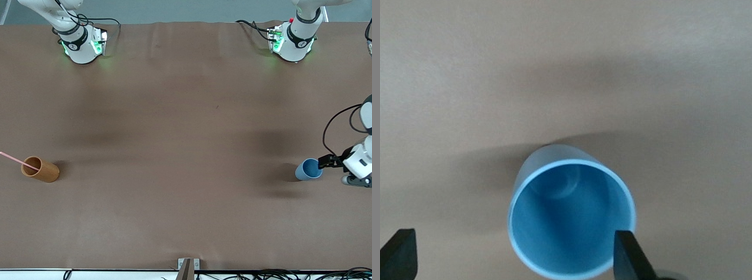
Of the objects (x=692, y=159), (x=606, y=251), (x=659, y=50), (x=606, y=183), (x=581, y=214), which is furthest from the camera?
(x=692, y=159)

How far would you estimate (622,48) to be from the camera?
0.291 meters

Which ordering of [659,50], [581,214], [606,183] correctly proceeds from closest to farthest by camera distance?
[606,183] → [581,214] → [659,50]

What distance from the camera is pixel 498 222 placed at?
0.303 metres

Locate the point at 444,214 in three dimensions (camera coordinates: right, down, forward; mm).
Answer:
(-108, 67, 293)

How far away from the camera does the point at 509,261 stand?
31.2cm

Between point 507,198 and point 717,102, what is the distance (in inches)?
8.22

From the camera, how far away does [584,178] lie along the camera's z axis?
292 millimetres

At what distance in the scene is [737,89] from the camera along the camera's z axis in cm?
31.5

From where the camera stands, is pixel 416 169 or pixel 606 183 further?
pixel 416 169

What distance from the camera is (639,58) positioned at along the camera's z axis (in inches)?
11.61

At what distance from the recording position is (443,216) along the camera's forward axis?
0.961ft

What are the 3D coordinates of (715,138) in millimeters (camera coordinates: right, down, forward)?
(137, -2, 321)

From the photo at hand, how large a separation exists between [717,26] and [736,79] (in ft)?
0.167

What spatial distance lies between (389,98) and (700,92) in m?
0.271

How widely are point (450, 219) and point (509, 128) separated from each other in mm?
97

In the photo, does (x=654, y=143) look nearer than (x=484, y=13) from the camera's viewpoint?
No

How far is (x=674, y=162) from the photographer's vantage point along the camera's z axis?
0.319 m

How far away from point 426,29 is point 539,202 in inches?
6.74

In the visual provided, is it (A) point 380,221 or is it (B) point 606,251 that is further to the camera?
(A) point 380,221

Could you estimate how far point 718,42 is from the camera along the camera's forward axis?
11.96 inches

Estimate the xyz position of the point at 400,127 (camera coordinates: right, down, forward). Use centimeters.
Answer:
(-14.0, -1.0, 27.2)

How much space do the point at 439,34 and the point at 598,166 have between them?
173 mm
